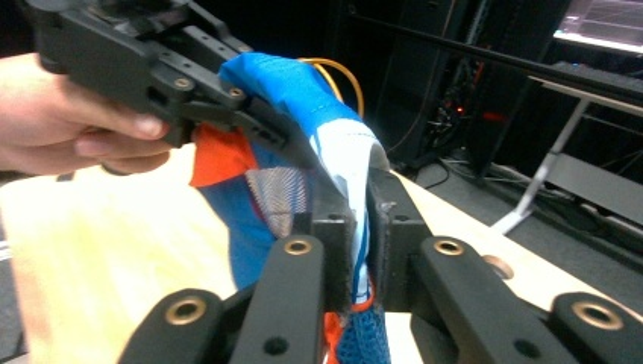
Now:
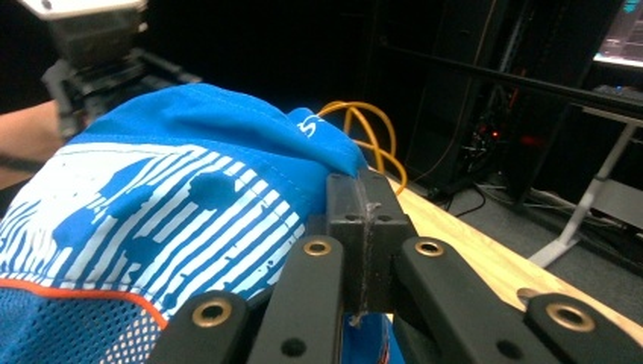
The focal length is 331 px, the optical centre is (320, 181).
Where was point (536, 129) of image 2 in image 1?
[498, 105]
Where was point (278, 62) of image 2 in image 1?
[240, 28]
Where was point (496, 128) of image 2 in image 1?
[461, 103]
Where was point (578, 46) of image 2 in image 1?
[540, 22]
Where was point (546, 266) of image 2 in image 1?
[503, 235]
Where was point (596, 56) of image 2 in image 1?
[556, 33]
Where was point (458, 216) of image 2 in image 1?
[426, 189]
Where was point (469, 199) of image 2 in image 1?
[434, 173]
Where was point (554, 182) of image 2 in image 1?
[512, 157]
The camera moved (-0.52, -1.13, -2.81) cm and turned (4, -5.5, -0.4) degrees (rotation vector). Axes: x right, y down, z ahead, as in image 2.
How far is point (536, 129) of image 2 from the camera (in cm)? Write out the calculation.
Same point in image 1: (498, 105)
Lens distortion: small
With the camera's turn undone = (498, 105) rotated by (-4, 5.5, 0.4) degrees = (539, 127)
Disparity in x = 539 - 536 = 3 px, too small to triangulate
Depth ≈ 166.1 cm
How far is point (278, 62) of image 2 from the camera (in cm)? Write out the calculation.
Same point in image 1: (240, 28)
Lens distortion: small
With the camera's turn undone = (240, 28) rotated by (-4, 5.5, 0.4) degrees = (276, 57)
Disparity in y = 57 - 62 = -5 px, too small to triangulate
Depth ≈ 136.6 cm
